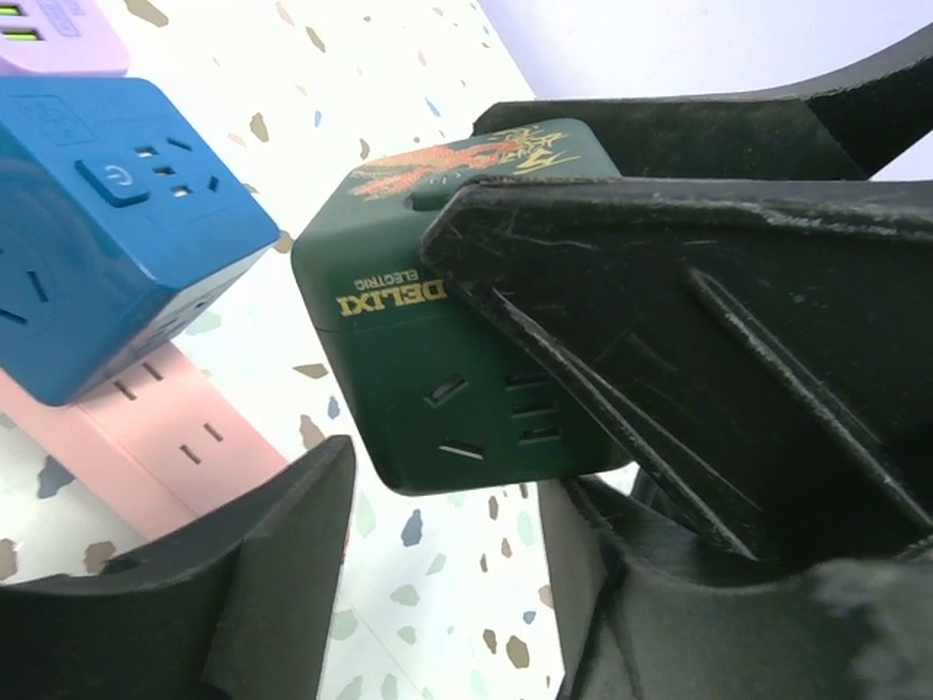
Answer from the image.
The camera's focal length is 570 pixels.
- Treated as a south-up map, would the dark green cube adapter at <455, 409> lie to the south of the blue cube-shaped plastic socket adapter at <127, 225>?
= no
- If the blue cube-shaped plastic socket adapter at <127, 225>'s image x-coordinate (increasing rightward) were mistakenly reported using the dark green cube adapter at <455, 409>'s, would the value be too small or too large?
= too large
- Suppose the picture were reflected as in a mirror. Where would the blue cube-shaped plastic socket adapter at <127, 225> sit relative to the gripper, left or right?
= right
